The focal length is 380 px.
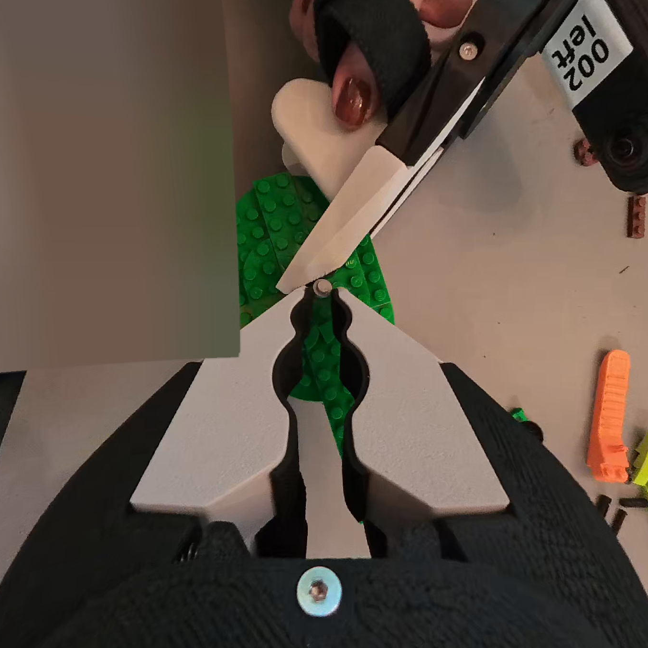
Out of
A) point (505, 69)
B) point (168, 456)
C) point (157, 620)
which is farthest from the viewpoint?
point (505, 69)

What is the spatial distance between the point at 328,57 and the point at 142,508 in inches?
5.73

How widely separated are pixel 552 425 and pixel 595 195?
0.14m

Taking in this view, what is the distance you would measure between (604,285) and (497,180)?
88mm

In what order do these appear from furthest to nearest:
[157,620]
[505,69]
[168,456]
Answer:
[505,69]
[168,456]
[157,620]

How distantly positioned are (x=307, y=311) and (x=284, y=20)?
167 mm

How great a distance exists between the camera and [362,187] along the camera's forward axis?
133 millimetres

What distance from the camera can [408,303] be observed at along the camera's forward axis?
0.20 m

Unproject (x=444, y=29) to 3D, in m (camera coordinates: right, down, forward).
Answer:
(0.049, -0.119, 0.155)

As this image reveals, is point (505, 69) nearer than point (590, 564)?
No

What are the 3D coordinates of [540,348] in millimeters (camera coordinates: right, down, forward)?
(122, 13, 217)

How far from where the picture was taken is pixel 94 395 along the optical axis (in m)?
0.18

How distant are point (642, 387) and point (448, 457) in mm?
226

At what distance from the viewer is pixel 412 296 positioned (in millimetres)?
206

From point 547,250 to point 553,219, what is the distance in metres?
0.02

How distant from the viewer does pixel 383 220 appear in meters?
0.17

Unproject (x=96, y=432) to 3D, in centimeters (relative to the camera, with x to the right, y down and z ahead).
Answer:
(-10.5, 5.0, 17.9)

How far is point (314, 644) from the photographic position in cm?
4.5

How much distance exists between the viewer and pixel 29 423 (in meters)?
0.17

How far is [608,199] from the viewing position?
22.6 centimetres

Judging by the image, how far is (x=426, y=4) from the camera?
0.15m
